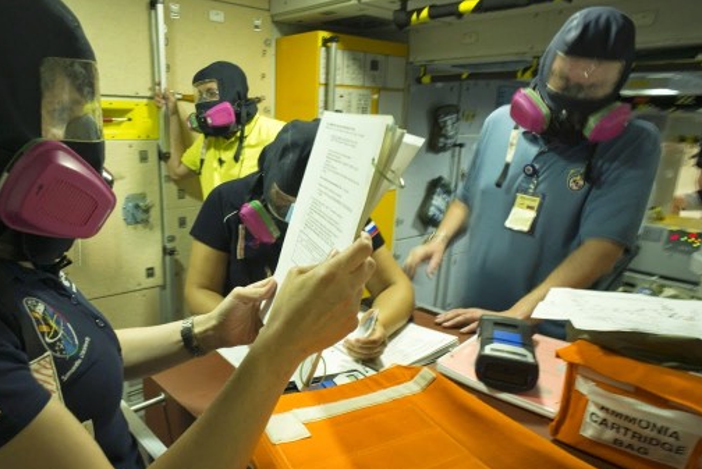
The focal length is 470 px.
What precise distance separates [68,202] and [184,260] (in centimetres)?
333

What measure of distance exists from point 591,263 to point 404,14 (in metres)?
2.35

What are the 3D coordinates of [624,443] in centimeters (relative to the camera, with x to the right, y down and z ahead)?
(50, 41, 97)

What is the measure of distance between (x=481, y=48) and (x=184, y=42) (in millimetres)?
2307

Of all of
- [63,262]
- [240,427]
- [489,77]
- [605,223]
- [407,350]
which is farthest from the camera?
[489,77]

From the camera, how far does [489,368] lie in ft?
4.13

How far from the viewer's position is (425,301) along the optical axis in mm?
5354

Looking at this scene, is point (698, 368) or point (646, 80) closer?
point (698, 368)

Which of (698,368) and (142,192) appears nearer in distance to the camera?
(698,368)

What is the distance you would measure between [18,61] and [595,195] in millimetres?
2192

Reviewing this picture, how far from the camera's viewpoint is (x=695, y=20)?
10.4 feet

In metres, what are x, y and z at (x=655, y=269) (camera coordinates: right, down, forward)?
(2.01, 0.27, 3.61)

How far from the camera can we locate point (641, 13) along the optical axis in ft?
10.9

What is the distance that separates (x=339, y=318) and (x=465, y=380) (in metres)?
0.61

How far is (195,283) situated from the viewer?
206cm

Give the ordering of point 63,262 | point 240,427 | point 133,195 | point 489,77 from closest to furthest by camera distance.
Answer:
point 240,427
point 63,262
point 133,195
point 489,77

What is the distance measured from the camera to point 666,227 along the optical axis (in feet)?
11.6

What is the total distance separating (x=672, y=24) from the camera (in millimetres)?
3249

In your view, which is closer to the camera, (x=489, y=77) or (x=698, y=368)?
(x=698, y=368)

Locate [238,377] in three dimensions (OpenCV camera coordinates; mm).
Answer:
(-181, 224, 692)

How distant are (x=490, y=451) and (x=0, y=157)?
0.98 meters

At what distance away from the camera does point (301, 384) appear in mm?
1245

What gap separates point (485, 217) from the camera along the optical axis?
96.4 inches
